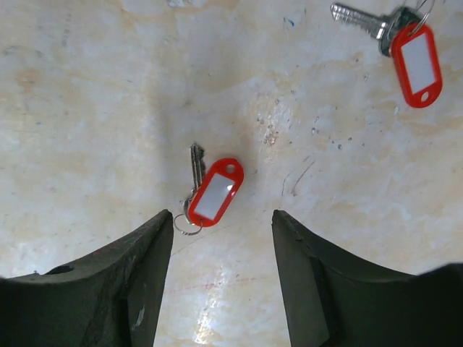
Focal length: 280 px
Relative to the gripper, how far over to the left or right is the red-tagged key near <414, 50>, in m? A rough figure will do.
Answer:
0.11 meters to the right
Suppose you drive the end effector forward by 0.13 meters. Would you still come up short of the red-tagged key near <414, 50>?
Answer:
no
